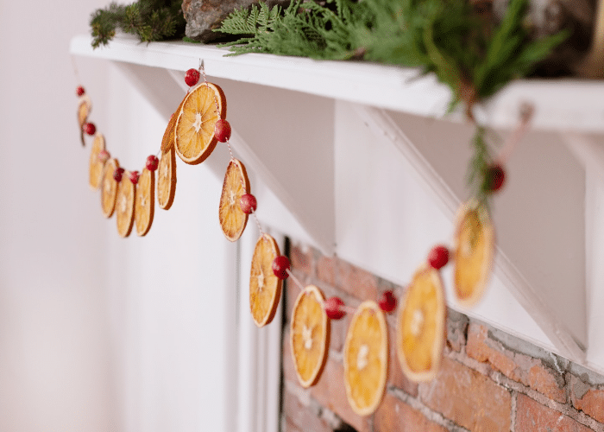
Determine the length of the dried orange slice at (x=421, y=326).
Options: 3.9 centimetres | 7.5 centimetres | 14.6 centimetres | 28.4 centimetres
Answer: 7.5 centimetres
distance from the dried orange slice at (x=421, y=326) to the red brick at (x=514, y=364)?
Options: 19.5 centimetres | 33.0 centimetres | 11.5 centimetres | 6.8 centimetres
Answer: 33.0 centimetres
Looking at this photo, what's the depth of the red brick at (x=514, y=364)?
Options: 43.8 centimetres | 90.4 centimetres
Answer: 90.4 centimetres
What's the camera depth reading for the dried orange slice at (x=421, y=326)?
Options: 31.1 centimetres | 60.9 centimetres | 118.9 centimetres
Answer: 60.9 centimetres
